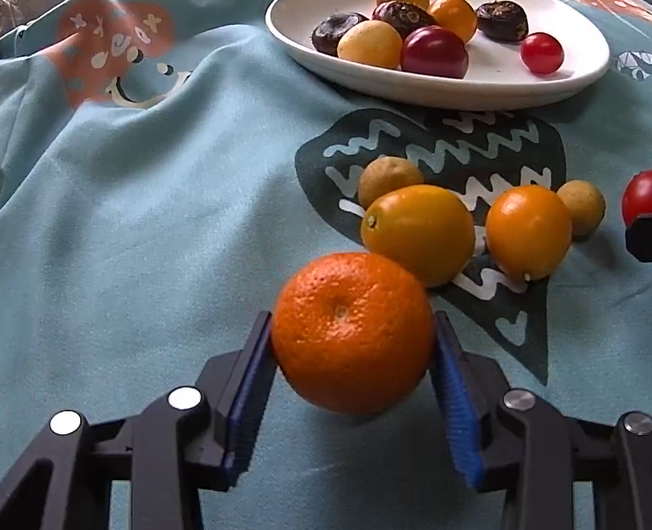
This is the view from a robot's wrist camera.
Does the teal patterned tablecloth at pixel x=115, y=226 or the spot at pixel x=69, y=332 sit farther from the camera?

The teal patterned tablecloth at pixel x=115, y=226.

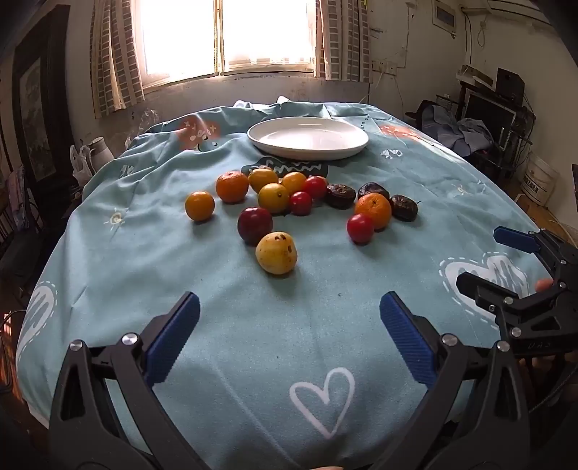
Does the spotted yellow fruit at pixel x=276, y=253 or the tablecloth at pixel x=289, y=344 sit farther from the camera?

The spotted yellow fruit.

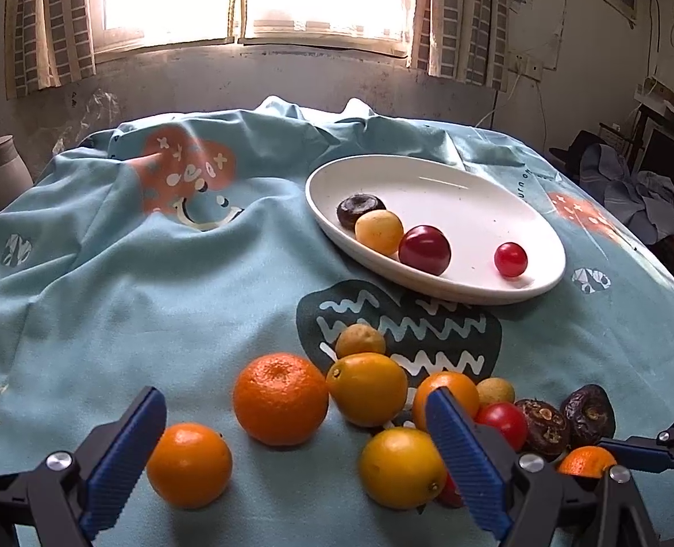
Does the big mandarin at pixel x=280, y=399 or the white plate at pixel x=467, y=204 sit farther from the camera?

The white plate.

